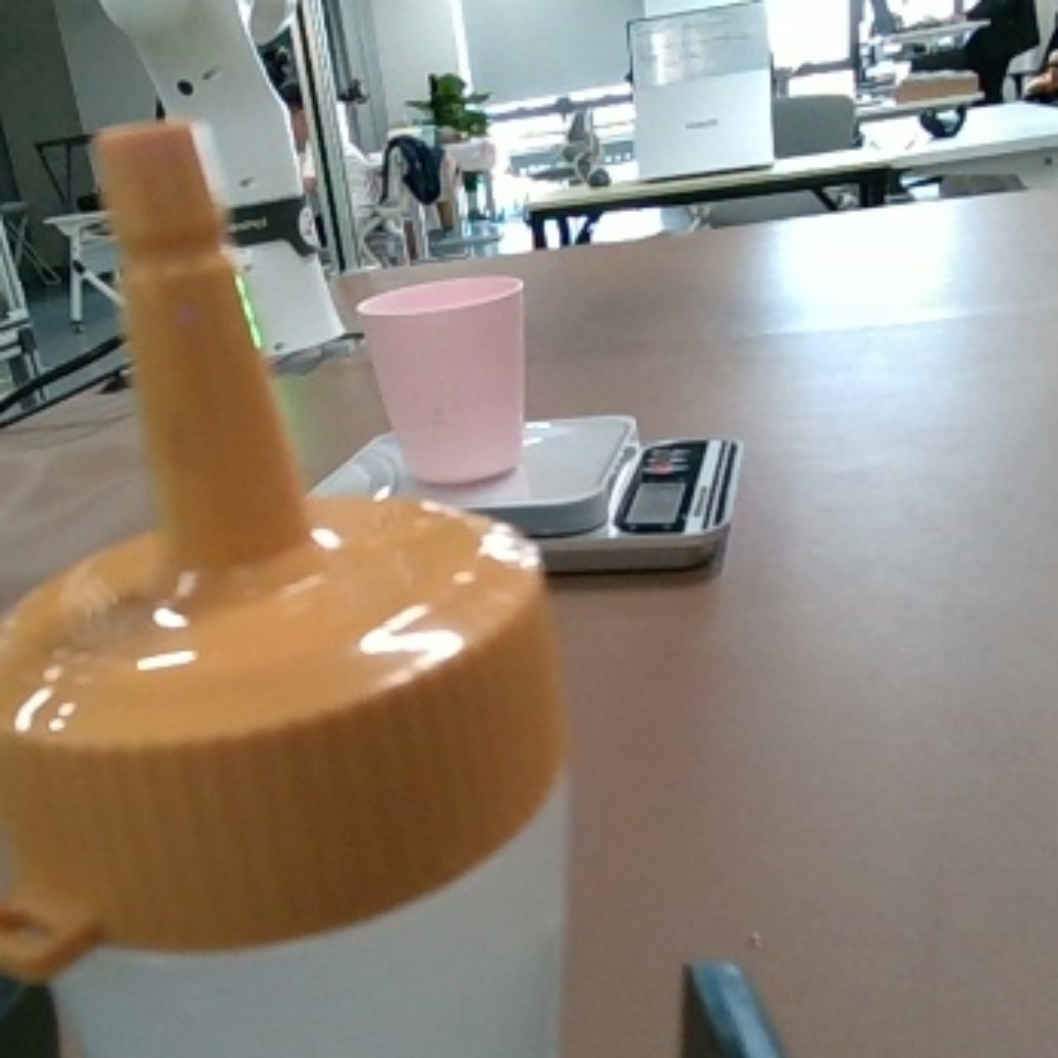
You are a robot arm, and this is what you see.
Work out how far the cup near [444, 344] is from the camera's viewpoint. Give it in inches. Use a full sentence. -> From the viewpoint of this photo, the cup near [444, 344] is 20.3 inches away.
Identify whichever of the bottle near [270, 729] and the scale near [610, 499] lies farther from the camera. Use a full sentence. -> For the bottle near [270, 729] versus the scale near [610, 499], the deeper object is the scale.
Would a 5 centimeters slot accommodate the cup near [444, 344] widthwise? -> No
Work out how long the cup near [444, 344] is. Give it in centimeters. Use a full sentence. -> The physical length of the cup near [444, 344] comes to roughly 9.6 centimeters.
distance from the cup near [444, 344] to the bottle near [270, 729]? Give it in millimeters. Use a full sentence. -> The estimated distance from the bottle near [270, 729] to the cup near [444, 344] is 442 millimeters.
